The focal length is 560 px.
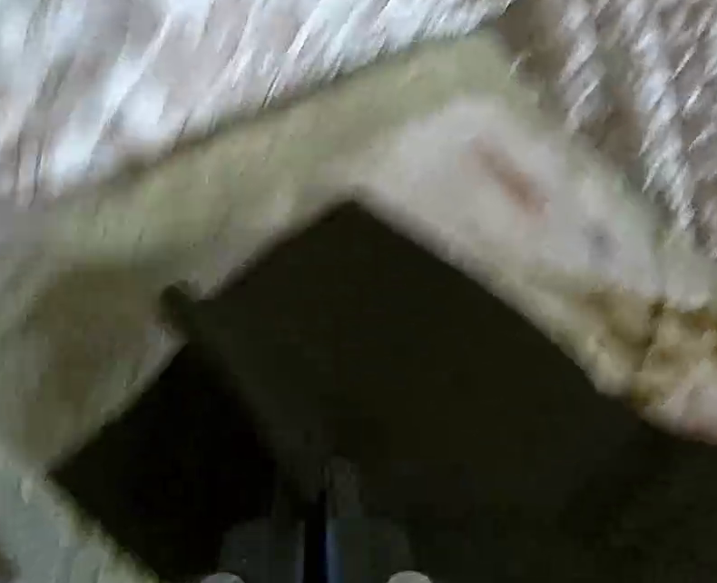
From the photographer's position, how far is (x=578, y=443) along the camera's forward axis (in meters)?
0.20

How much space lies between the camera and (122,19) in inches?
6.58

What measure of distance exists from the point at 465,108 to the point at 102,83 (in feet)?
0.76

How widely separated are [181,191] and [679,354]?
11.49 inches

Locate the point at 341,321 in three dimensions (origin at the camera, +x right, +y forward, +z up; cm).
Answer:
(-0.5, 17.5, -1.0)

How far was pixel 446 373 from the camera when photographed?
0.18 metres

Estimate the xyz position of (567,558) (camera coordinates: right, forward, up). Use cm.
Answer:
(7.1, 16.0, -8.6)

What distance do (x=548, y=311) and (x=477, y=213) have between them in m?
0.06

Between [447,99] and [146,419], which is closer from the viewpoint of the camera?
[146,419]

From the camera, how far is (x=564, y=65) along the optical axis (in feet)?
1.45

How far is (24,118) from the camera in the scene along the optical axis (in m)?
0.17

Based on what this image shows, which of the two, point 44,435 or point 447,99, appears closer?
point 44,435

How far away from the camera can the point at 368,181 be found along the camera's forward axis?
0.784 feet

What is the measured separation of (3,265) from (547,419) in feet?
0.63

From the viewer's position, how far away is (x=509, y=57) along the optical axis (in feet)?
1.52

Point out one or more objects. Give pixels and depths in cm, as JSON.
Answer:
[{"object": "black pants", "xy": [410, 359], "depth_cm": 17.9}]

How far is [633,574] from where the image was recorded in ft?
0.56
